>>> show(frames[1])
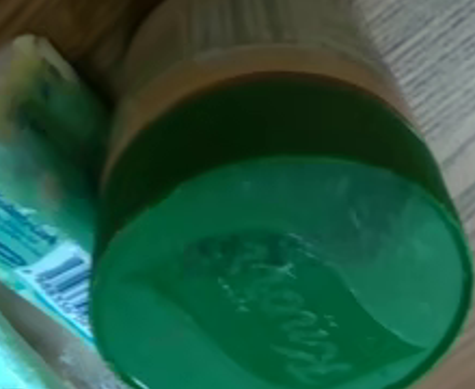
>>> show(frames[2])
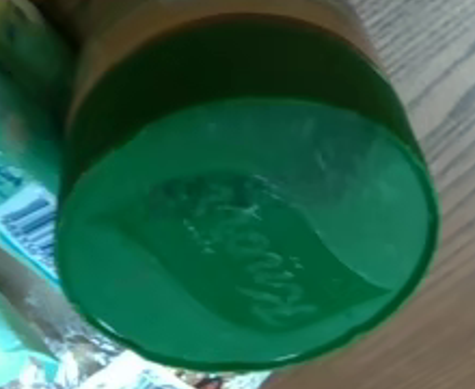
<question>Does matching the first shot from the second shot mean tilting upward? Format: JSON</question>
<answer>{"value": "yes"}</answer>
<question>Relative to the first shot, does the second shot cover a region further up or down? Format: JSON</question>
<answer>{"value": "down"}</answer>
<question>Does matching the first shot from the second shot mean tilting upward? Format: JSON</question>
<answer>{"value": "yes"}</answer>
